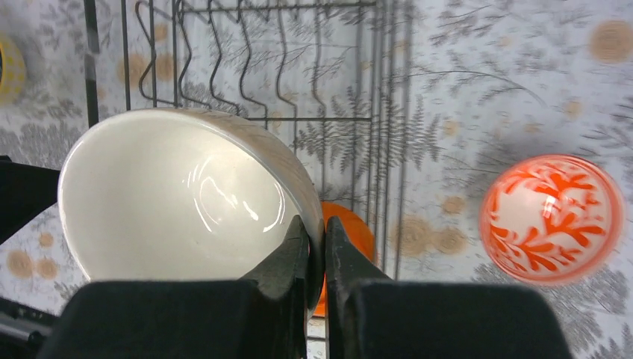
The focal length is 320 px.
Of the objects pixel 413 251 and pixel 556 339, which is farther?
pixel 413 251

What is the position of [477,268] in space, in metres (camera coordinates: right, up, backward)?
(0.170, -0.092, -0.346)

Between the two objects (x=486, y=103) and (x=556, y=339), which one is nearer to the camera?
(x=556, y=339)

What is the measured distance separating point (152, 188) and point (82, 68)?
12.88 inches

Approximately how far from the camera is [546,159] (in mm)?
275

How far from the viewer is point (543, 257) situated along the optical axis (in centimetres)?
30.4

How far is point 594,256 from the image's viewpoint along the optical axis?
0.279 metres

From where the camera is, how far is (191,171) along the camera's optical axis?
16.5 cm

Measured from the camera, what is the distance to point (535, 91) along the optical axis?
316mm

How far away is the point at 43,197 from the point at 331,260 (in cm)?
20.8

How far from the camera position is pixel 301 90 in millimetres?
348

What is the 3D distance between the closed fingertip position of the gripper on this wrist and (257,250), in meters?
0.046

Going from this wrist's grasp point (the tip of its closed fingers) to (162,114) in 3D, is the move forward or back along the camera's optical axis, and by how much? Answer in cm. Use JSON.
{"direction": "back", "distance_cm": 3.5}

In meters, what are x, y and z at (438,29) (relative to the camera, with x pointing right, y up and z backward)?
(0.119, 0.154, -0.322)

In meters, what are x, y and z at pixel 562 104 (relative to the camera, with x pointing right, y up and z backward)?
(0.239, 0.078, -0.315)

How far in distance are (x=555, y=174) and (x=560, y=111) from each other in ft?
0.227

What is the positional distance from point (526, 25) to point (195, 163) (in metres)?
0.334

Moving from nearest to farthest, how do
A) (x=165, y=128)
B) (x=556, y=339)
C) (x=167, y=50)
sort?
(x=556, y=339)
(x=165, y=128)
(x=167, y=50)

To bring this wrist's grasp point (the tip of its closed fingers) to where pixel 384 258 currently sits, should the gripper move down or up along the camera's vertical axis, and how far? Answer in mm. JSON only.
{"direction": "down", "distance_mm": 65}

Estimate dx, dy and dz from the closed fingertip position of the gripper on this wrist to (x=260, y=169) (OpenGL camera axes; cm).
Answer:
(-2.9, 2.5, -1.5)

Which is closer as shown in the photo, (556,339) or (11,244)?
(556,339)

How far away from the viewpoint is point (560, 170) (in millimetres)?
289

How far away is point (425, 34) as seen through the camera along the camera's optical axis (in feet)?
1.063

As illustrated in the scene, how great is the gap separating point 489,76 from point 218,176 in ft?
0.948

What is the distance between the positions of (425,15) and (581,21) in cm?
14.4

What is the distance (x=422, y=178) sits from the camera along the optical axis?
0.342m

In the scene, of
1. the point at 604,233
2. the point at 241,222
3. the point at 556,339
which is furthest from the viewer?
the point at 604,233
